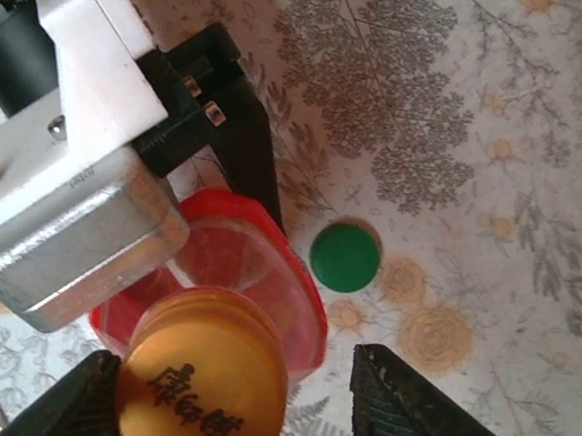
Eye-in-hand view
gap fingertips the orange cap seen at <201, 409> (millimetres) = 11
